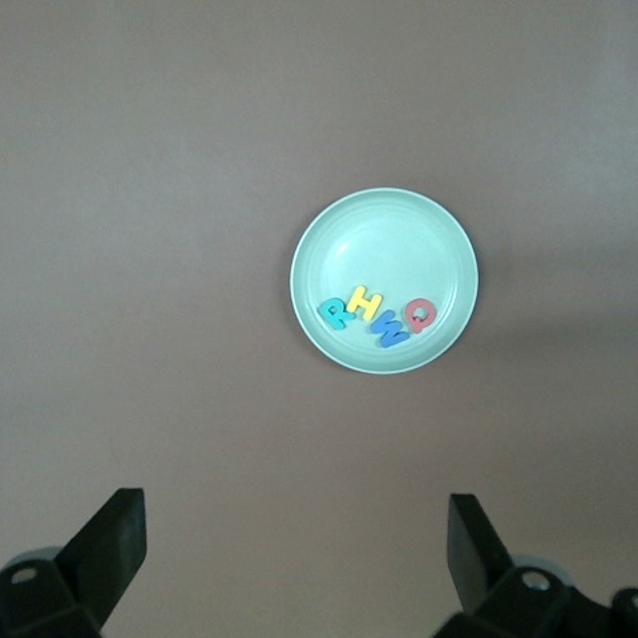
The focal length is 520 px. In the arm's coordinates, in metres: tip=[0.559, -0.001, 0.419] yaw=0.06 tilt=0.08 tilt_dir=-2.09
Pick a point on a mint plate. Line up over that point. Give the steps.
Mint plate: pixel (384, 239)
Going straight down, the gripper lands at: (336, 323)
Offset right in the picture ≈ 0.055 m
Offset up in the picture ≈ 0.091 m
Picture right, in the arm's axes = (cos(yaw), sin(yaw)) = (cos(0.06), sin(0.06)) = (0.998, 0.060)
Picture up, in the arm's axes = (-sin(yaw), cos(yaw)) = (-0.060, 0.998)
Move = offset right × picture right + offset up × picture up = 0.055 × (0.998, 0.060) + 0.091 × (-0.060, 0.998) = (0.049, 0.094) m
New position = tip + move = (0.559, -0.001) + (0.049, 0.094) = (0.608, 0.093) m
Distance to move = √(0.049² + 0.094²) = 0.106 m
Lined up to begin with (within 0.02 m)? 0.106 ≥ 0.02, so no
